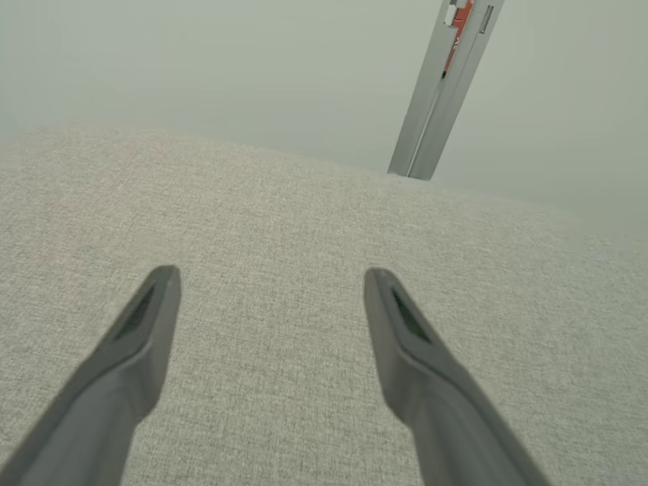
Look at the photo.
- Give me the depth of the point at (143,478).
1: 3.7cm
2: 7.8cm
3: 16.6cm
4: 35.3cm
- 3
- I'd like the distance from the camera to the point at (534,314).
1: 62.0cm
2: 29.9cm
3: 14.4cm
- 2
- Say the depth of the point at (279,438).
1: 11.2cm
2: 19.2cm
3: 6.5cm
- 2
